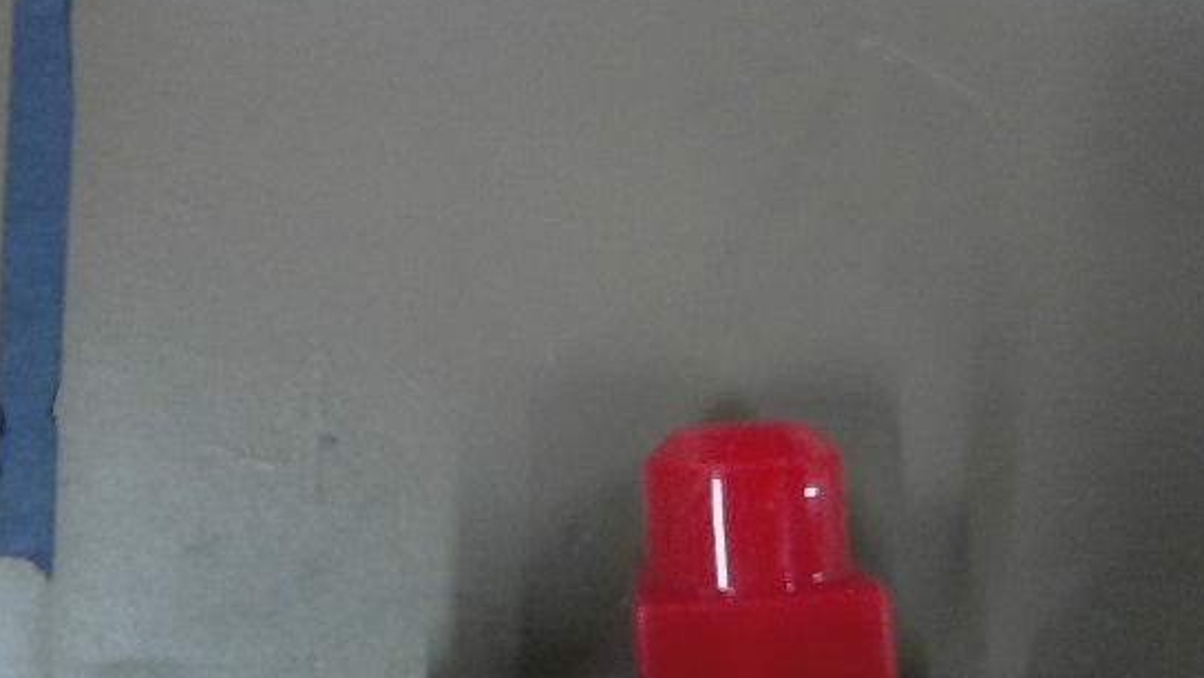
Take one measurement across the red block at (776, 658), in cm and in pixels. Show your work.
Actual size ≈ 3.1 cm
Edges: (638, 670), (894, 649)
Apparent size = √((894 − 638)² + (670 − 649)²) = 257 px
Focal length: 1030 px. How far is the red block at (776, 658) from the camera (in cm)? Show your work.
Distance = focal length × actual size / apparent size = 1030 × 3.1 / 257 = 12.4 cm
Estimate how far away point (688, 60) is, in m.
0.15
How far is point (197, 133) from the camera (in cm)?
15.5
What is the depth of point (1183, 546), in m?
0.15
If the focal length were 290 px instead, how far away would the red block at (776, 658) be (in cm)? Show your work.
Distance = focal length × actual size / apparent size = 290 × 3.1 / 257 = 3.5 cm
